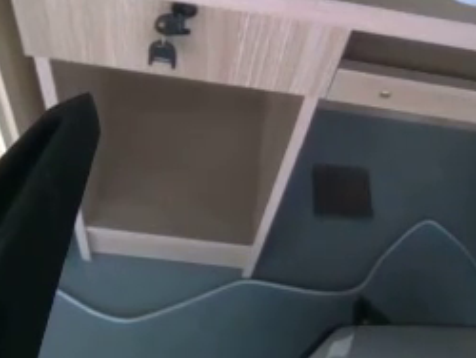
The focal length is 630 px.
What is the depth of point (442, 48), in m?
0.581
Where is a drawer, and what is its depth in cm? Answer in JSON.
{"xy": [86, 27], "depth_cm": 51.3}
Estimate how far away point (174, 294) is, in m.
0.960
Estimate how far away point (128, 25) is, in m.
0.506
